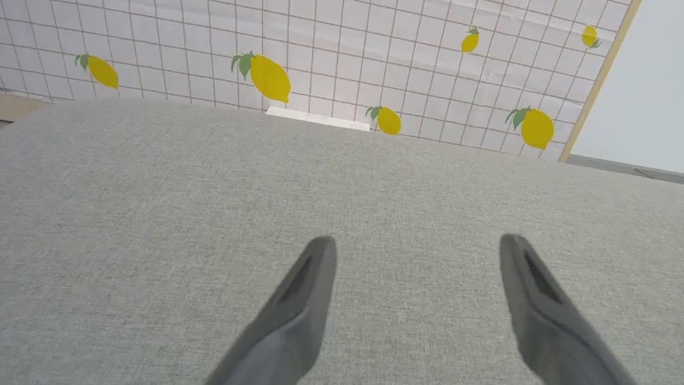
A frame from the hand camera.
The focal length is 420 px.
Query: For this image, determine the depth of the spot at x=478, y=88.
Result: Somewhere near 870 millimetres.
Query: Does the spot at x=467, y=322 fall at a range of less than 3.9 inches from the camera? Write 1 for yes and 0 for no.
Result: 0
